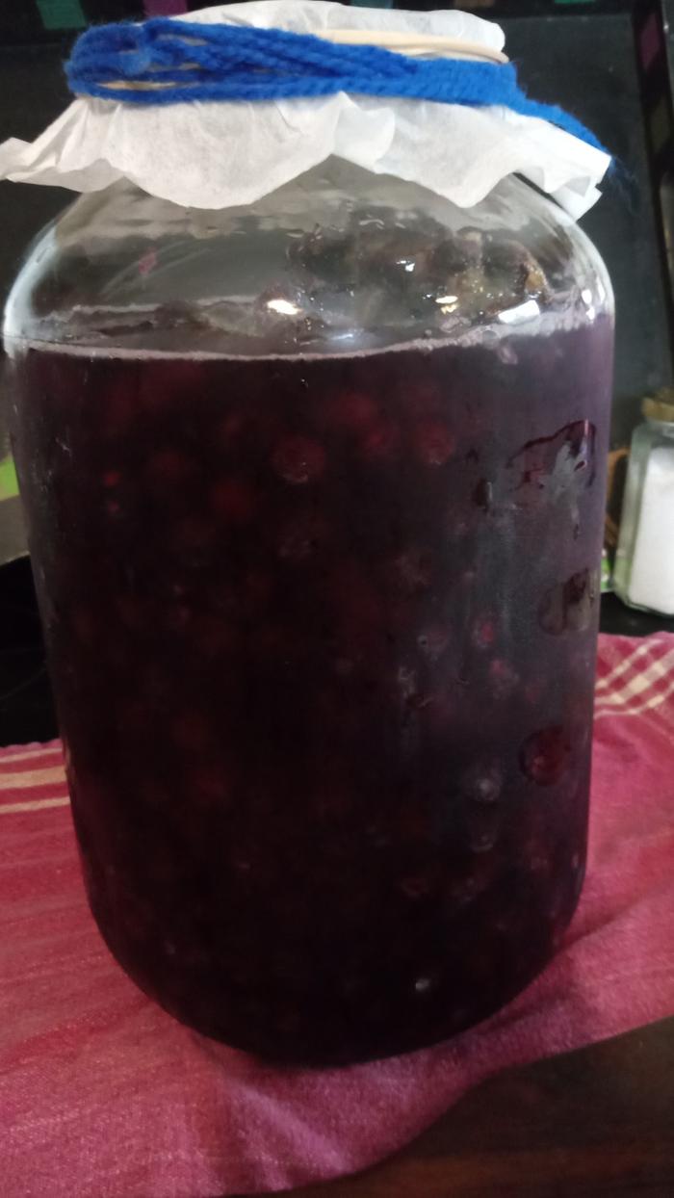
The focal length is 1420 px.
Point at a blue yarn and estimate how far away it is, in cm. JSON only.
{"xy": [281, 71], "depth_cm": 34.1}
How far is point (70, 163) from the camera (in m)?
0.367
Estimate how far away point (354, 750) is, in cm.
37.0
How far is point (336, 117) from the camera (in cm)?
33.8
